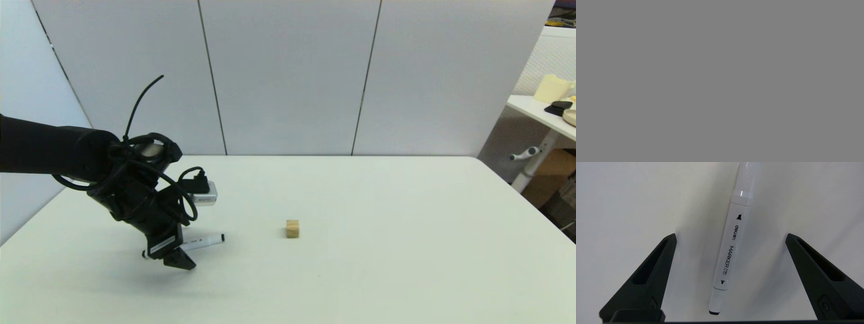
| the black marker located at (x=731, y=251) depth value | 12.2 cm. |
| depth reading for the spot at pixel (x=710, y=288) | 15.3 cm. |
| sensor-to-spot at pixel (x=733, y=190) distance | 11.2 cm. |
